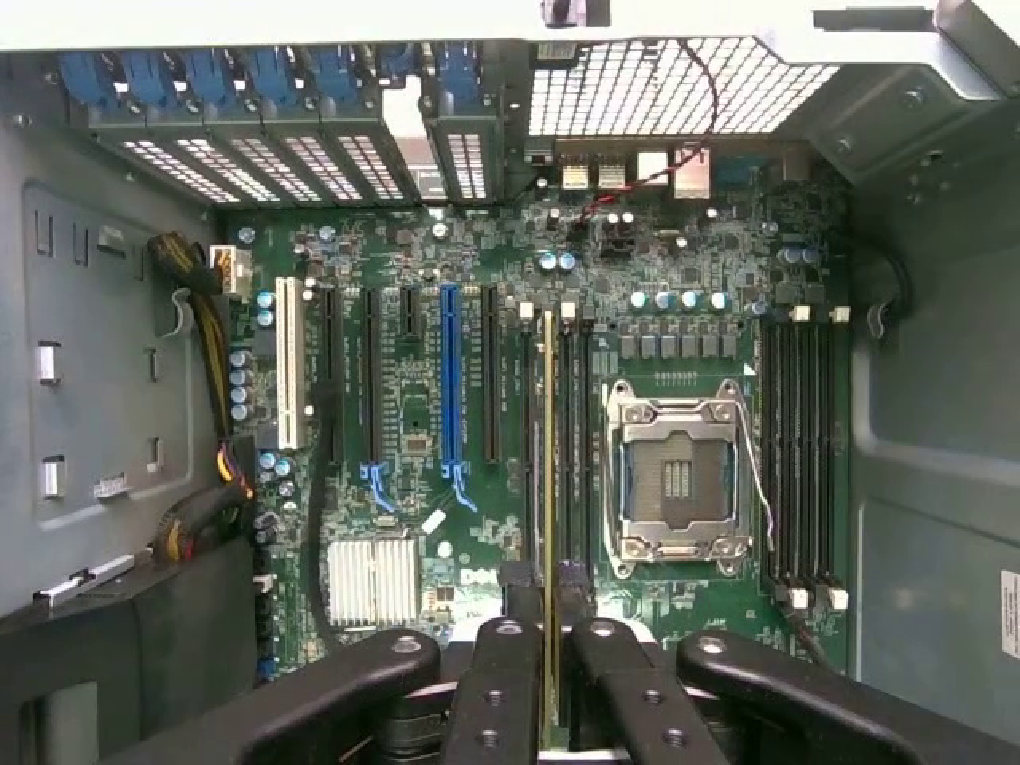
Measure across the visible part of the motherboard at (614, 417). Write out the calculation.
Real span ≈ 32.3 cm
Opposite edges: (235, 424), (847, 414)
Span in the image = √((847 − 235)² + (424 − 414)²) = 612 px
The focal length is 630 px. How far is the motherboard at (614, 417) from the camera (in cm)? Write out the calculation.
Depth = focal length × real span / span in the image = 630 × 32.3 / 612 = 33.2 cm
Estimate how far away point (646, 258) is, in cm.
32.8
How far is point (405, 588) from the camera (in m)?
0.33
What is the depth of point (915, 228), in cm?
27.9
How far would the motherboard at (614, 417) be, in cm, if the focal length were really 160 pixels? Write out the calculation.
Depth = focal length × real span / span in the image = 160 × 32.3 / 612 = 8.4 cm
